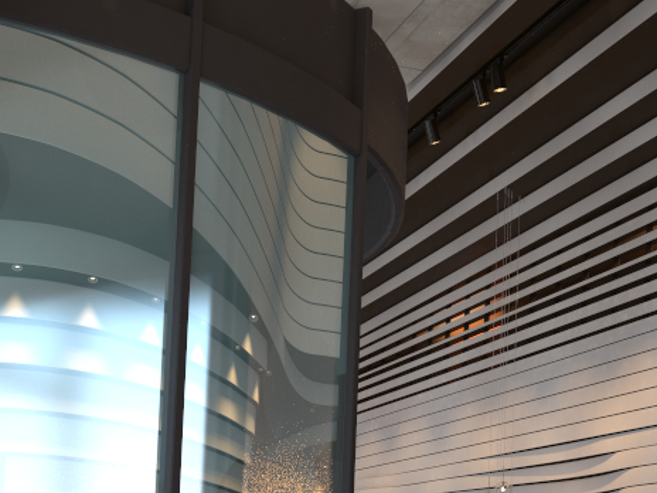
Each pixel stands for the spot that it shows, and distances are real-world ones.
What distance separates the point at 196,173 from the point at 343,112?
56 cm

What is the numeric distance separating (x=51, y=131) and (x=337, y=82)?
894 millimetres

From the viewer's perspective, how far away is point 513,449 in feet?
45.9

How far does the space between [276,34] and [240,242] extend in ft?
1.74

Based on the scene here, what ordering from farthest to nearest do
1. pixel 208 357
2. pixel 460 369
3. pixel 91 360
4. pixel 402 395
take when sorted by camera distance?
1. pixel 402 395
2. pixel 460 369
3. pixel 208 357
4. pixel 91 360

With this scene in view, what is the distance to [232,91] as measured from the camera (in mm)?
2938

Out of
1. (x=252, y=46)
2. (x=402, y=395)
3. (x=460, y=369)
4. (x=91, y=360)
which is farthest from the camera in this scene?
(x=402, y=395)

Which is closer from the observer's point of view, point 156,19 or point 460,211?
point 156,19

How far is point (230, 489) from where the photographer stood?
8.98ft

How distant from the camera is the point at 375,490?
1747 cm

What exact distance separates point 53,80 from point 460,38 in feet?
29.6

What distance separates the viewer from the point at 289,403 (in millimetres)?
2935

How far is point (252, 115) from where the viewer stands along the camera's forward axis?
9.77 ft

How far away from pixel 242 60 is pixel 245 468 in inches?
36.1

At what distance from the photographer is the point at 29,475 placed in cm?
245

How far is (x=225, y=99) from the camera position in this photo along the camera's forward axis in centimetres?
292

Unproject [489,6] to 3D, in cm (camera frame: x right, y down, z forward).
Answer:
(130, -190, 1067)

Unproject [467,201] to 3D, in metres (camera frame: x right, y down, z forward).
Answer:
(1.58, -0.49, 14.53)

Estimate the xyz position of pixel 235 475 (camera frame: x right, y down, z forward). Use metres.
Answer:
(-0.21, 0.51, 2.76)

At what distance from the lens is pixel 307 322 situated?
3.04m

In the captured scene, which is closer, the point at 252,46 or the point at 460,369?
the point at 252,46

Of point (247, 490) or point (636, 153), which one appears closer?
point (247, 490)

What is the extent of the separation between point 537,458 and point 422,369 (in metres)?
3.53
